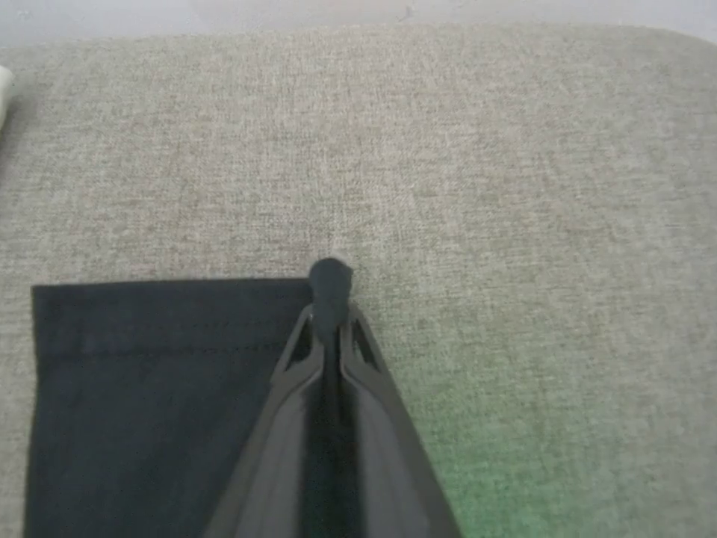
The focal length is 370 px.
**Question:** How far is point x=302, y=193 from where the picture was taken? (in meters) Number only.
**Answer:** 0.128

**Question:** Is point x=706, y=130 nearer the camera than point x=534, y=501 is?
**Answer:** no

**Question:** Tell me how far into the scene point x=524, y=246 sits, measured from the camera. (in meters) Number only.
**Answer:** 0.130

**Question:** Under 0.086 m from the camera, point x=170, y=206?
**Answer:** no

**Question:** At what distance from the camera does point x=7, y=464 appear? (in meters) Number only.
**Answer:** 0.089

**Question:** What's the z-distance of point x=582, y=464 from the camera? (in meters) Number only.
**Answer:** 0.108

